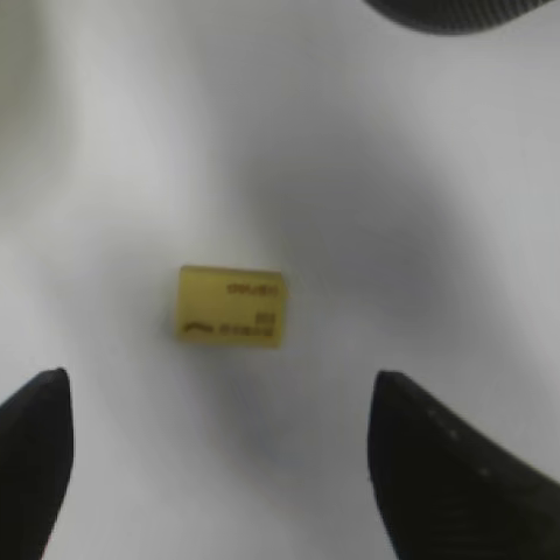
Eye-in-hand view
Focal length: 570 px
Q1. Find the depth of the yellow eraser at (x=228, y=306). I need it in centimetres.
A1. 17.0

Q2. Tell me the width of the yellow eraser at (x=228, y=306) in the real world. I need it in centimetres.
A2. 2.2

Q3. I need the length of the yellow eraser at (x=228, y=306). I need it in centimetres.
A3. 3.2

